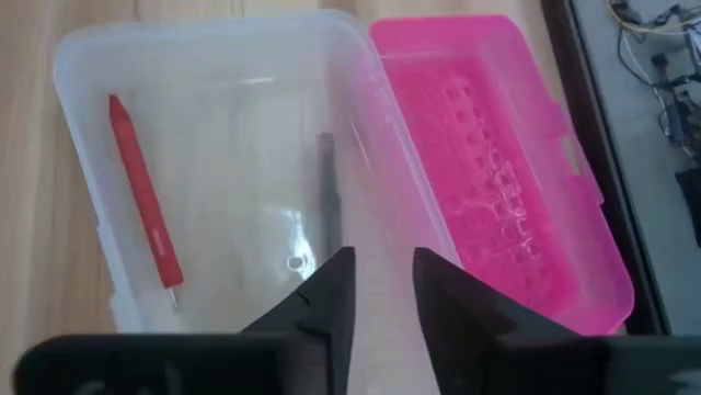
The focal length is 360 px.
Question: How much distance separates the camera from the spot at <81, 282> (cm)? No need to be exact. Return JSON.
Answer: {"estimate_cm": 14}

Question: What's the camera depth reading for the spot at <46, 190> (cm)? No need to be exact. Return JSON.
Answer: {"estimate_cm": 14}

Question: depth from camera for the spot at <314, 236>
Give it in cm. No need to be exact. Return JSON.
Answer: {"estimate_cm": 18}

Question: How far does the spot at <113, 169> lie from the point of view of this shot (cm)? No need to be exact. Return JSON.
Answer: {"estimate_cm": 15}

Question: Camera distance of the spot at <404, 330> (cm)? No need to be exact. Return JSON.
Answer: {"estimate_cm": 19}

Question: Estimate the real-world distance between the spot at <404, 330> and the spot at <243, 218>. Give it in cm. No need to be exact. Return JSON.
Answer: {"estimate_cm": 10}

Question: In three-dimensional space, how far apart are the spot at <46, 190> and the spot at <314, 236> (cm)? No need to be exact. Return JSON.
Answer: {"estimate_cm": 11}

